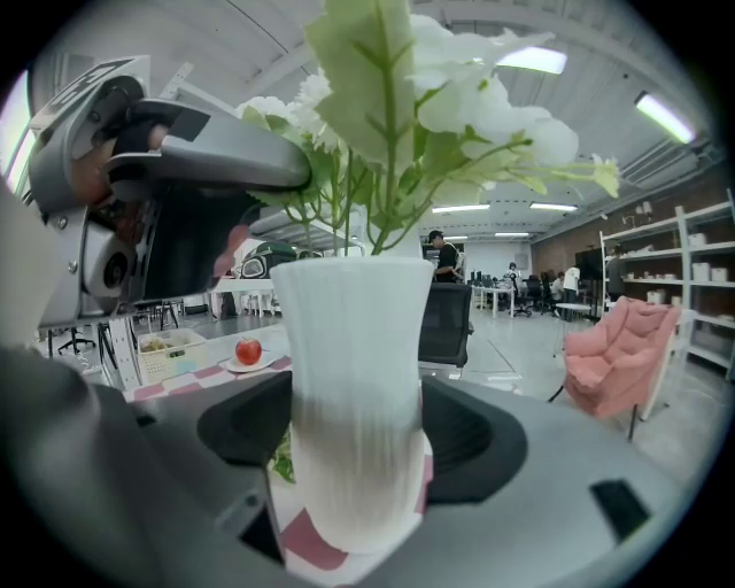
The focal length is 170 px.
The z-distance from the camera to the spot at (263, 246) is 970mm.
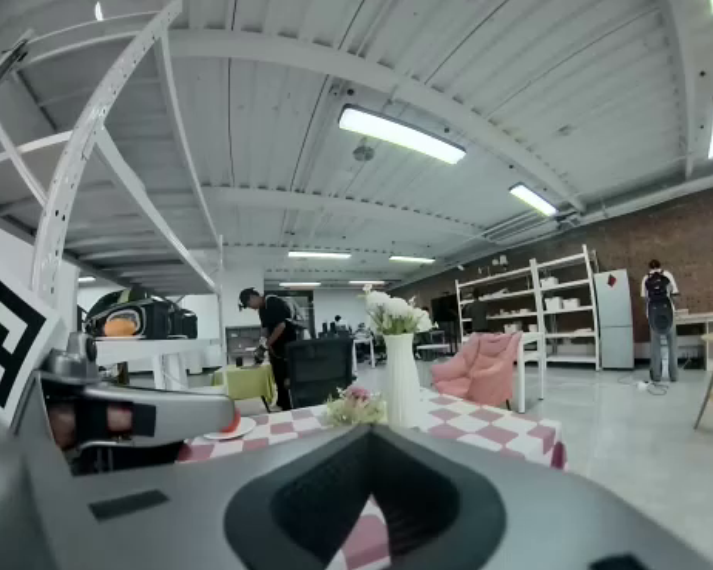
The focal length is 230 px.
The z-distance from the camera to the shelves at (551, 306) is 3379mm.
